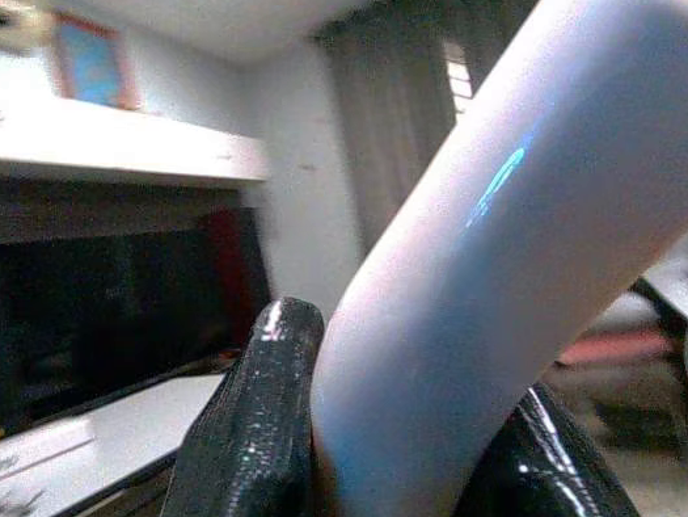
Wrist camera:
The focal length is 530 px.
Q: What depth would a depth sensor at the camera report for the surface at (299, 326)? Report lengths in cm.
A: Around 7.4cm.
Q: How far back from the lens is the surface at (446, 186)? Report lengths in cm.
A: Around 6.2cm.
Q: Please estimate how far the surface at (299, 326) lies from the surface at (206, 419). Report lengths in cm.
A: Around 1.9cm.
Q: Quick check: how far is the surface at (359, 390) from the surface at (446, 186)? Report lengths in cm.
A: Around 2.5cm.
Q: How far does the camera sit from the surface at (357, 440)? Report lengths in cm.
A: Around 6.1cm.
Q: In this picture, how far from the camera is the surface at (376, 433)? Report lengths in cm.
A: Around 6.0cm.
